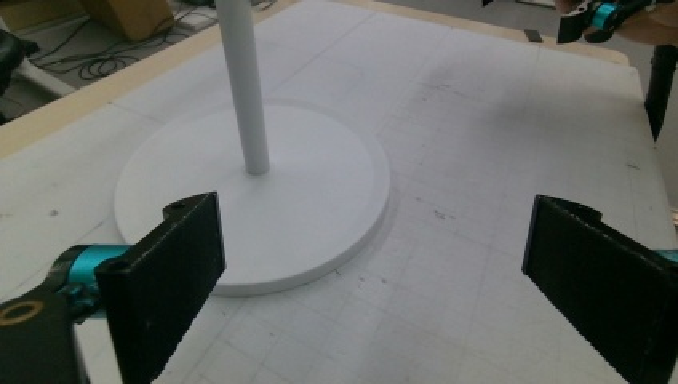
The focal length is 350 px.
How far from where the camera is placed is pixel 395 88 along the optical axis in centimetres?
39.0

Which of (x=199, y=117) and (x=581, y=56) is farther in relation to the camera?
(x=581, y=56)

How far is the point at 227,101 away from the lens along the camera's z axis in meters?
0.358

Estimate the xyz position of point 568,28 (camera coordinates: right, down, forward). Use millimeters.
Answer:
(159, -114, 238)

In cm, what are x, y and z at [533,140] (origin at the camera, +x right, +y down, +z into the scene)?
(18.7, -5.0, 33.3)

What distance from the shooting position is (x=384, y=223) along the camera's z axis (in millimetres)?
254

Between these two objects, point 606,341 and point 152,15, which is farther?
point 152,15

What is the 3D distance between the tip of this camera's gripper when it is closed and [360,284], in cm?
11.7

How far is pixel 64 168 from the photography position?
0.281 metres

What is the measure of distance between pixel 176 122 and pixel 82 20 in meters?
2.309

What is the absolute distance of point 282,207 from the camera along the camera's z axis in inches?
9.75

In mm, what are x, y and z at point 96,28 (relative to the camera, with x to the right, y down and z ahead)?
(-1344, -910, 1908)

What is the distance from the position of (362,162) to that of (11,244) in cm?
25.0

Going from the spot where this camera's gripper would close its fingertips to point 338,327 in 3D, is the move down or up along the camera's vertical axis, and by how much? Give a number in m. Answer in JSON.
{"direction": "down", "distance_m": 0.070}

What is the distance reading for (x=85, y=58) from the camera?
5.433 ft

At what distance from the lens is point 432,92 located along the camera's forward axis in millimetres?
388

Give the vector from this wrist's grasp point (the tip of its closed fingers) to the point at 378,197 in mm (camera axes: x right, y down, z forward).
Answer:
(19, -3, 144)

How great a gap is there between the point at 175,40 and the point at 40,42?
65.4 centimetres

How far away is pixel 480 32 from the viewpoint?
54.7 cm

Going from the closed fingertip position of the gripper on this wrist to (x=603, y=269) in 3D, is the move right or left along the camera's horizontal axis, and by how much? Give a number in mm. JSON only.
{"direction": "right", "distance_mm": 45}

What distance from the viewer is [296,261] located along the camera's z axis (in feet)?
0.711

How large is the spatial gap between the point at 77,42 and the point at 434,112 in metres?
2.142

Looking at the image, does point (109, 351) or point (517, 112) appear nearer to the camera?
point (109, 351)

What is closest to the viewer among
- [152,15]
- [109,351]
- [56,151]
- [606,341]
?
[606,341]

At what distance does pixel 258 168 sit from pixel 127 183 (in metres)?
0.098

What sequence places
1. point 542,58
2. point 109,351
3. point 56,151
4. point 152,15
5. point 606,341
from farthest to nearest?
1. point 152,15
2. point 542,58
3. point 56,151
4. point 109,351
5. point 606,341

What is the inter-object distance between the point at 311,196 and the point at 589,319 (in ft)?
0.649
